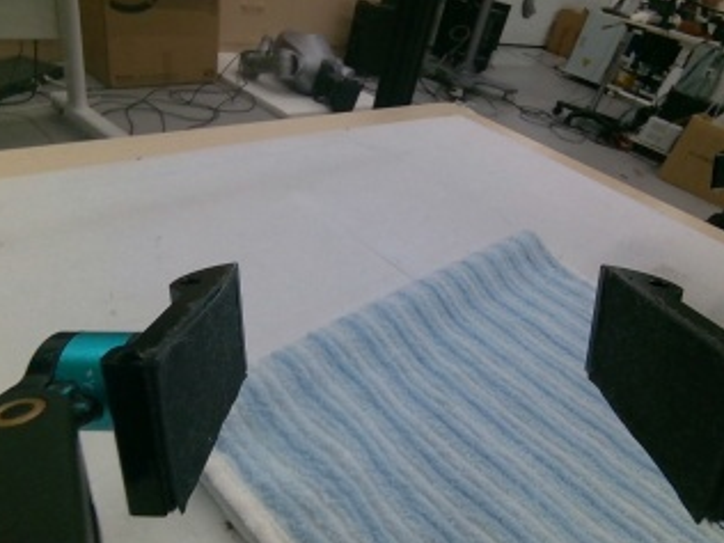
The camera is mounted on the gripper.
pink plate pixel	not visible
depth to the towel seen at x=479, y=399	23 cm
